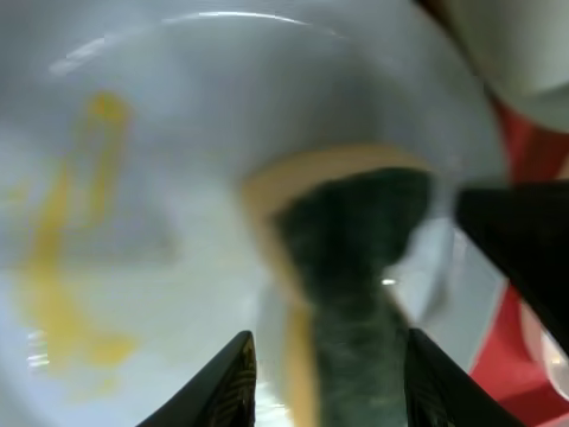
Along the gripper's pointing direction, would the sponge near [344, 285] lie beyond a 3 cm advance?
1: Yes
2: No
2: No
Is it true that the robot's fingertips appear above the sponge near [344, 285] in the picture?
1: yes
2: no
2: no
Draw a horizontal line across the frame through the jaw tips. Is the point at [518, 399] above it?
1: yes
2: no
2: no
